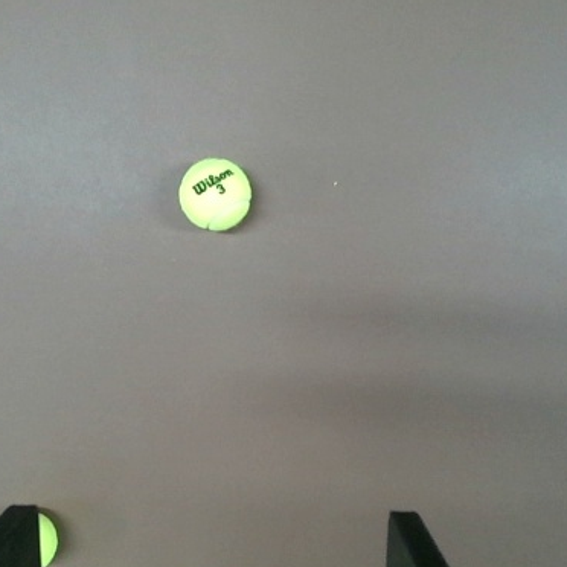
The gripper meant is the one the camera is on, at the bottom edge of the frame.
Please state the horizontal and vertical adjustment that aligns the gripper's axis with the yellow-green tennis ball seen at x=214, y=188. I need it in mm. No need to be exact. 25 to the left, 150 up
The yellow-green tennis ball seen at x=214, y=188: how far in front of the fingers, along the direction the hand points? I need it in mm. No need to be exact. 396
